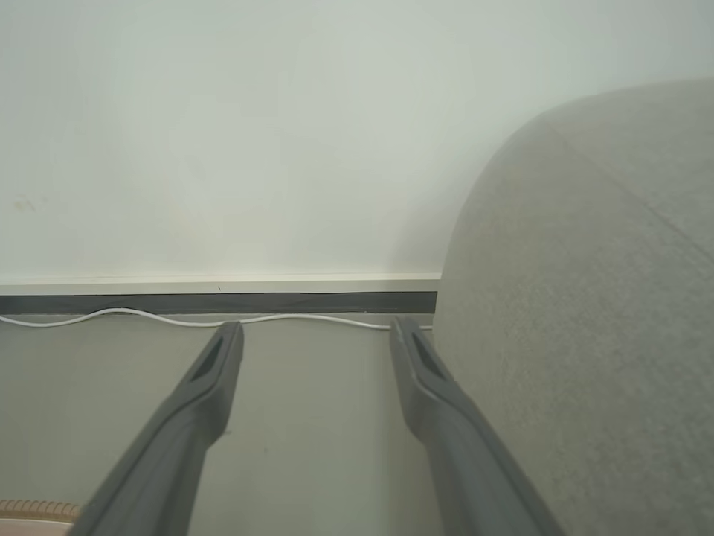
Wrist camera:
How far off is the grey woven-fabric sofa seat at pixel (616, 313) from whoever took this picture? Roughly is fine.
15 centimetres.
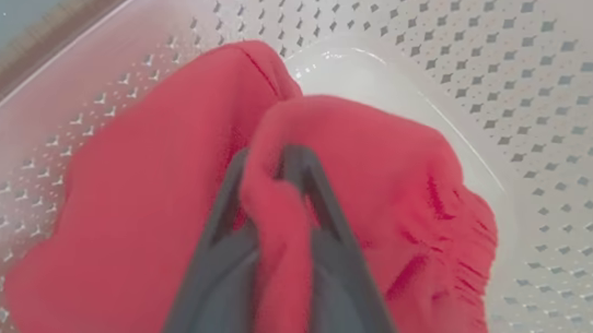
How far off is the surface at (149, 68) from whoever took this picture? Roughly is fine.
23 centimetres.
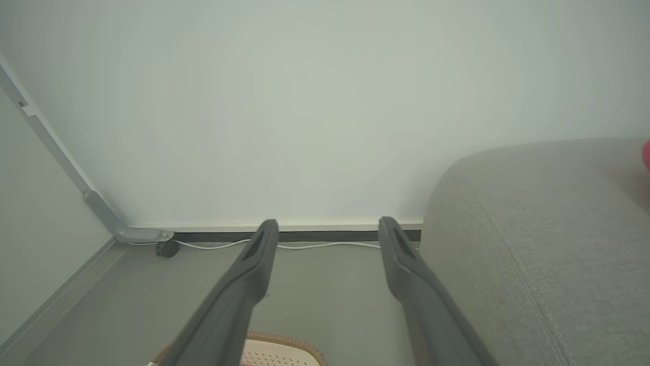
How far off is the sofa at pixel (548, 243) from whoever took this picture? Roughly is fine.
22 centimetres.
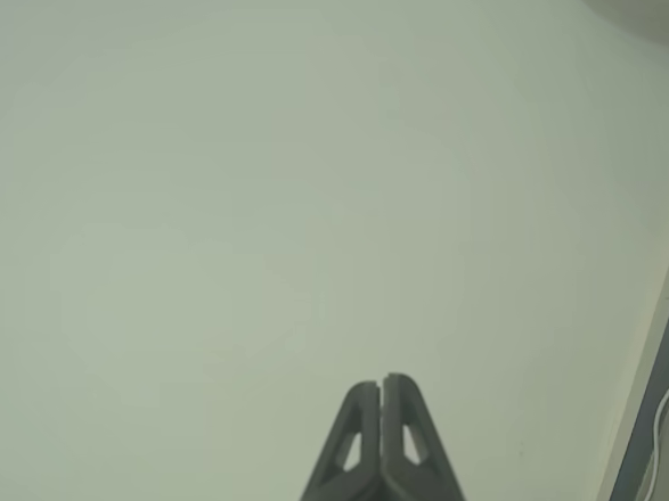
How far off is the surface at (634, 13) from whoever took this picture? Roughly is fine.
36 centimetres.
